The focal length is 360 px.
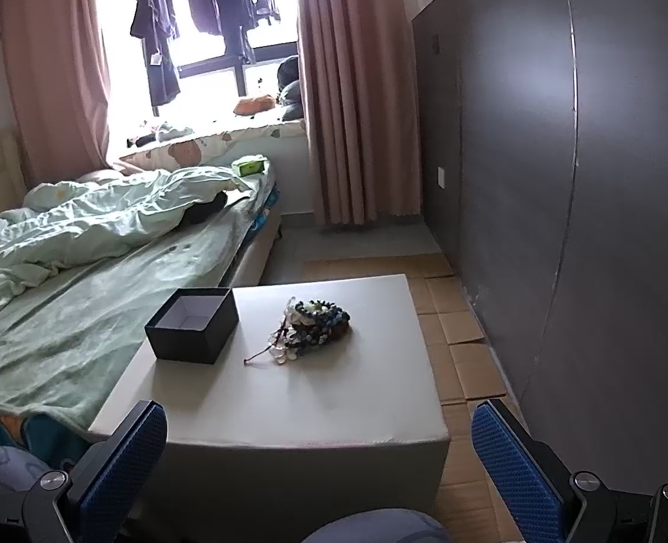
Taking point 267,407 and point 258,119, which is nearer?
point 267,407

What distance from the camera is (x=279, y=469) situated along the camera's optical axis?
348mm

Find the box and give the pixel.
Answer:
(192, 324)

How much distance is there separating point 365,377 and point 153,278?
0.564m

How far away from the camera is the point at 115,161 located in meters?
1.881

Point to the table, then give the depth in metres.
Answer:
(301, 407), 0.391 metres

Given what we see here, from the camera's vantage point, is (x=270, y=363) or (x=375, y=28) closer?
(x=270, y=363)

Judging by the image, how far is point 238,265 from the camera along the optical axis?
3.844 ft

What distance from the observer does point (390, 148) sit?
5.986 ft

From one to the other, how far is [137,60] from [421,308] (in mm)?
2849

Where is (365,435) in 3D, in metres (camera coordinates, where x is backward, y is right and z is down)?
(-0.341, 0.034, 0.165)

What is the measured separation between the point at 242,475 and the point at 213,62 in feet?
9.917

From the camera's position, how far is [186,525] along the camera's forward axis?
461 millimetres

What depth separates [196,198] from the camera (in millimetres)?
1065

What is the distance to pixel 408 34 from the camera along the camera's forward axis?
5.221ft

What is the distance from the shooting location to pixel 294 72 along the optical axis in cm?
195.4

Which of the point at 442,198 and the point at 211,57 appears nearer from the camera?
the point at 442,198

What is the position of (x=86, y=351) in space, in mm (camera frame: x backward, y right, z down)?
(-517, -432, 133)

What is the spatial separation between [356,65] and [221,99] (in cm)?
150.7
